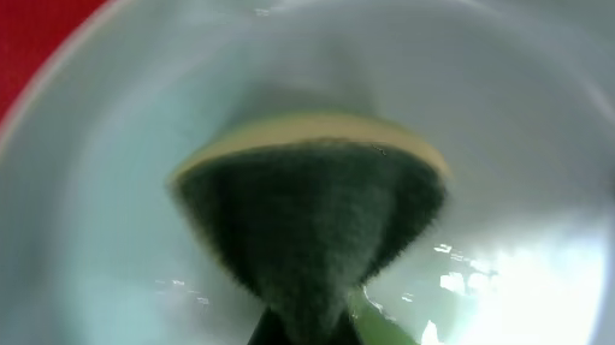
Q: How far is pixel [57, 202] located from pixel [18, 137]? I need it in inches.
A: 0.7
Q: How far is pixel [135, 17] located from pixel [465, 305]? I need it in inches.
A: 4.6
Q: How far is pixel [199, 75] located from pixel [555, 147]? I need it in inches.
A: 4.1
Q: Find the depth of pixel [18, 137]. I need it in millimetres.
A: 86
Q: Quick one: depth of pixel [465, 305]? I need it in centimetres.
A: 11.6
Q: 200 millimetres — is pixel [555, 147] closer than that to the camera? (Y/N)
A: Y
